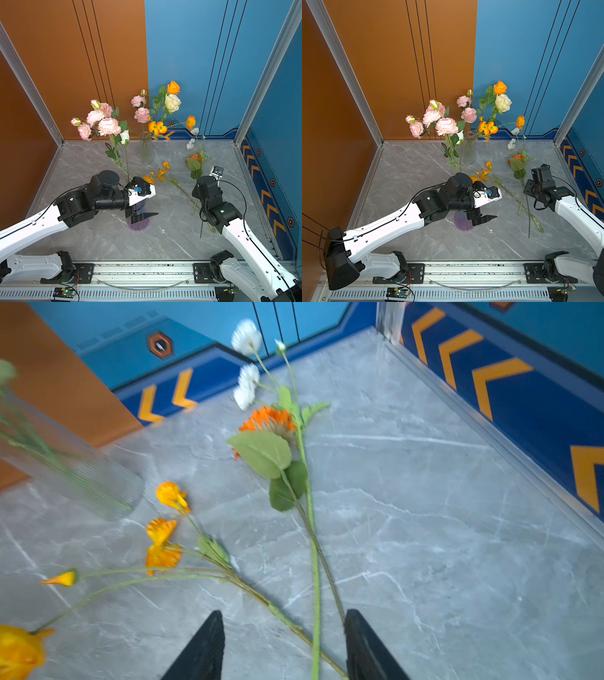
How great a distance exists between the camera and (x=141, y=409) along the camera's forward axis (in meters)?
0.487

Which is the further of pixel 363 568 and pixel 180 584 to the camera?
pixel 180 584

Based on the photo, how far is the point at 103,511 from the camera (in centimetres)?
36.6

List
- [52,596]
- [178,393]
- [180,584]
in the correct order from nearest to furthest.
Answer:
[180,584] < [52,596] < [178,393]

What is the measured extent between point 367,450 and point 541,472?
0.234 m

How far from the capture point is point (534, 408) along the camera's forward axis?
1.107ft

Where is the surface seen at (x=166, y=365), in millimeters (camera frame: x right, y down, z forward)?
(-269, -233, 443)

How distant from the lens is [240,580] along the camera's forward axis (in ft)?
0.963

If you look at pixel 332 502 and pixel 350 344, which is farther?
pixel 350 344

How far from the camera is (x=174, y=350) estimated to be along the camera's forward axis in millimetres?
430

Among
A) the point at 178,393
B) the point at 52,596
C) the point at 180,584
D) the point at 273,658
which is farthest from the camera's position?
the point at 178,393

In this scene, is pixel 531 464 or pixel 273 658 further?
pixel 531 464

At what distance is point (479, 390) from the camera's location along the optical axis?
403 millimetres

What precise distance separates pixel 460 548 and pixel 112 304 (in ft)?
1.944

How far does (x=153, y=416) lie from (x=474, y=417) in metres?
0.631

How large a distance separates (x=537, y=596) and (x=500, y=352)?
29.9cm

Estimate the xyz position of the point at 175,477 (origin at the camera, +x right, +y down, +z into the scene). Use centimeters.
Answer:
(-22.7, -2.3, 40.1)

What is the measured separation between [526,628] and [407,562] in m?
0.107

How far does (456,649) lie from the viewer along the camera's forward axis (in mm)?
238

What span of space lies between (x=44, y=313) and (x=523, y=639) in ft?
2.354

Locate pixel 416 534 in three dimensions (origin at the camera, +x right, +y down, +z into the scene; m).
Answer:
(0.135, 0.048, 0.293)

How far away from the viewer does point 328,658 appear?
0.242 meters

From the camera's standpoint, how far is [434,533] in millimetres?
290
